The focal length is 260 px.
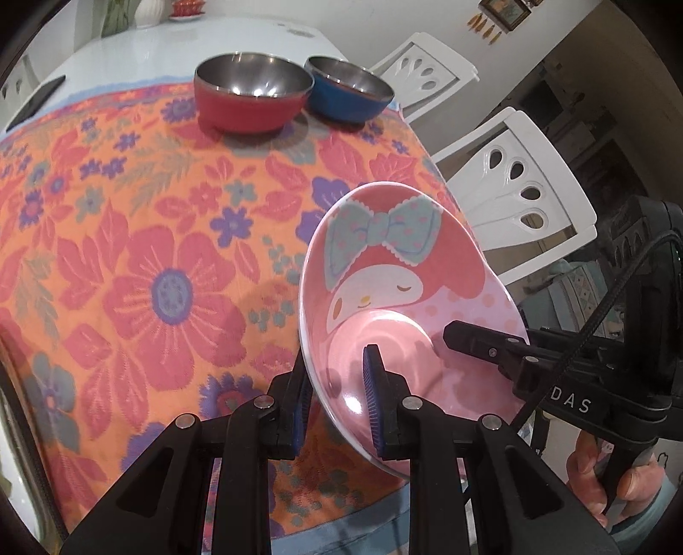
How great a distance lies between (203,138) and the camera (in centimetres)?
19.9

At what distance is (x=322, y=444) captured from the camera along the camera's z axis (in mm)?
144

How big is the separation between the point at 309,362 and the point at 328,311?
0.193 feet

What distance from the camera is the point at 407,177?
28.9cm

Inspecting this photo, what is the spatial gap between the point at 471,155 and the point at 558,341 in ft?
1.906

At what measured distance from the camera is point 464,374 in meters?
0.151

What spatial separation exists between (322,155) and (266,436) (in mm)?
256

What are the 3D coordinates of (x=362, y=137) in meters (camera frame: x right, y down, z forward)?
(0.030, -0.185, 0.293)

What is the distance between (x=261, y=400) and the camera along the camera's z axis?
77 millimetres

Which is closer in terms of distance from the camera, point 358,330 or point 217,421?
point 217,421

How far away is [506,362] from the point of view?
0.104 m

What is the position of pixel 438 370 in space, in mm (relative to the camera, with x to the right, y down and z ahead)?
(69, 59, 165)

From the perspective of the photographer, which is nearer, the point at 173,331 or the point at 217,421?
the point at 217,421

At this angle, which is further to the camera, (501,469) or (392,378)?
(392,378)

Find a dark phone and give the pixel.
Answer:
(38,101)

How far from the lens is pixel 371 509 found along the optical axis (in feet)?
0.435

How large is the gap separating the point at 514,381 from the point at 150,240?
0.232 metres

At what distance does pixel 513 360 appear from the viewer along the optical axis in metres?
0.099
